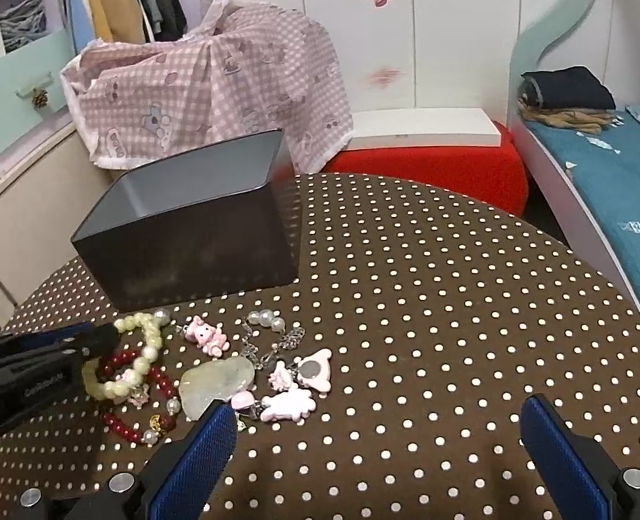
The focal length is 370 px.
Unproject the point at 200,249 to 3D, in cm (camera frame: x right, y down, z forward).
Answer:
(-7.0, -0.7, 21.1)

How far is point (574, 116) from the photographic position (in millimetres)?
970

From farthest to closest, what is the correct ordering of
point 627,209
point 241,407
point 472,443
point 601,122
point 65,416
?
point 601,122
point 627,209
point 65,416
point 241,407
point 472,443

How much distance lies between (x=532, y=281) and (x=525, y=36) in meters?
1.379

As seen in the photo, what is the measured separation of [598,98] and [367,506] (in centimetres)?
138.6

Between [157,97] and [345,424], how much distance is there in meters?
0.813

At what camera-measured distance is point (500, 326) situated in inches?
6.88

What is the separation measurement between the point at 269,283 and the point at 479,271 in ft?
0.422

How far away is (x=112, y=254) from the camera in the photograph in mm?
212

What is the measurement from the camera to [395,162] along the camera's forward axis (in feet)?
3.875

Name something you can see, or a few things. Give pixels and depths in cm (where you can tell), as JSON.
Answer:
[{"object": "red stool", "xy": [441, 169], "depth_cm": 116.7}, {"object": "pale flat stone pendant", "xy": [216, 385], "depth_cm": 17.3}, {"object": "pink checked cloth", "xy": [213, 79], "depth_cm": 68.2}, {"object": "red bead bracelet", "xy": [135, 403]}]

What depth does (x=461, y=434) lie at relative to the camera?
0.452 ft

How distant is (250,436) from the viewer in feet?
0.516

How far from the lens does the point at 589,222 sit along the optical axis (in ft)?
2.294

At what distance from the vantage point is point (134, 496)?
2.46 inches

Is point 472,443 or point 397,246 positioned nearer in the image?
point 472,443

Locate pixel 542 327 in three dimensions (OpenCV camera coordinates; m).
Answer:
(0.116, 0.034, 0.168)

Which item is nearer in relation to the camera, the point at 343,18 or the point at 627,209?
the point at 627,209
